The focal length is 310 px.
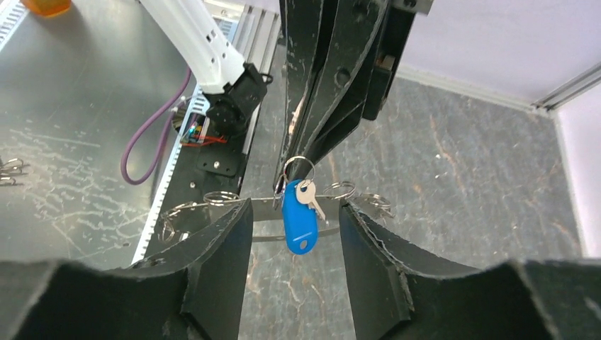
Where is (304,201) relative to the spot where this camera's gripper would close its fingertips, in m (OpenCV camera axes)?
(0.005, 0.001, 0.034)

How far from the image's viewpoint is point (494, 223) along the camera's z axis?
60.7cm

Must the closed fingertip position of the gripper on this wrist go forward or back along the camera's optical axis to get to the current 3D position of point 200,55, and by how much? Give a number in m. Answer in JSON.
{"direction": "forward", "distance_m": 0.243}

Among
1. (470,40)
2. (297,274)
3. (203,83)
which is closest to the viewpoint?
(203,83)

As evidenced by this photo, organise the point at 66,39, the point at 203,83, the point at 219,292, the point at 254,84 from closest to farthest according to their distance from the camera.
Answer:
the point at 219,292
the point at 203,83
the point at 254,84
the point at 66,39

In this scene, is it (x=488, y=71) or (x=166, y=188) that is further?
(x=488, y=71)

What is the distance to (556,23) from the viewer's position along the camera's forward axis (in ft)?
2.00

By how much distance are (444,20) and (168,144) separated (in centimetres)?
61.2

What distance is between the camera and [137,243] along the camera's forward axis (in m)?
0.47

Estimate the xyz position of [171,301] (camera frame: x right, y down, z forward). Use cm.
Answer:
(-2.3, 2.4, 5.5)

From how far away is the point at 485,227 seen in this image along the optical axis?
60.0 cm

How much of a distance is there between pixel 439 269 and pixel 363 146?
561 mm

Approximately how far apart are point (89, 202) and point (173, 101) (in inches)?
8.22

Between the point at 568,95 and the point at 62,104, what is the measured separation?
1098mm

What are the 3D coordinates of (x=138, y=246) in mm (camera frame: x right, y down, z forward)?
(-246, 115, 468)

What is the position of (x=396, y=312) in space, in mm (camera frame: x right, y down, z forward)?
(20, 29, 63)

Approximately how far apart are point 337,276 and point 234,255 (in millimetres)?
440

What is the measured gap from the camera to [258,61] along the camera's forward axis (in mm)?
641

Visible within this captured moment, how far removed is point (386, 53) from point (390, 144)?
1.538ft

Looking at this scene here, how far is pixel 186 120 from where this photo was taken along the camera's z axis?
562 millimetres

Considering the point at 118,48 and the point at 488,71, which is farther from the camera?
the point at 488,71

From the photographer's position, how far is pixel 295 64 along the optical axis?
0.549 ft

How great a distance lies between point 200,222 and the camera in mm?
495

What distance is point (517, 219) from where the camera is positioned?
2.039ft

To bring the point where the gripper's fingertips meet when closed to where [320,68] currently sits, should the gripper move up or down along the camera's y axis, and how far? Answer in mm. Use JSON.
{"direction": "up", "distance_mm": 73}

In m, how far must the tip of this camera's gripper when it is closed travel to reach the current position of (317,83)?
0.07

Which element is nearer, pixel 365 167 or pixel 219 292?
pixel 219 292
